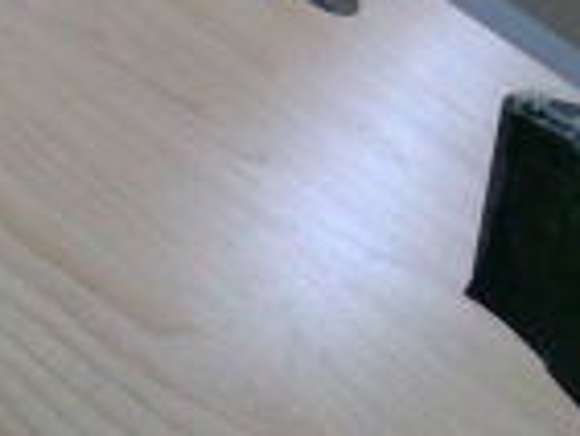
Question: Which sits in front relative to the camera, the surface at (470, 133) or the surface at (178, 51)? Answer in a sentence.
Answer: Between the surface at (470, 133) and the surface at (178, 51), the one more in the foreground is the surface at (178, 51).

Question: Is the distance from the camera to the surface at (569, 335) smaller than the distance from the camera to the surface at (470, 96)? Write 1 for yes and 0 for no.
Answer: 1

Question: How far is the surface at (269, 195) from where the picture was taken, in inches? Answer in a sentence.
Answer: Along the camera's viewing axis, the surface at (269, 195) is 13.3 inches out.

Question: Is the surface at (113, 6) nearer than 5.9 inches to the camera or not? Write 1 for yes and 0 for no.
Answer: 0

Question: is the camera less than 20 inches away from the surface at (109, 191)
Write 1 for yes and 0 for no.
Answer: 1

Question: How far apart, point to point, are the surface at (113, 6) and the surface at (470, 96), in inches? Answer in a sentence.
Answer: From the surface at (113, 6) to the surface at (470, 96) it is 7.6 inches.

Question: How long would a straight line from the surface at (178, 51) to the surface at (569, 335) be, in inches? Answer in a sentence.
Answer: As the crow flies, the surface at (178, 51) to the surface at (569, 335) is 11.6 inches.

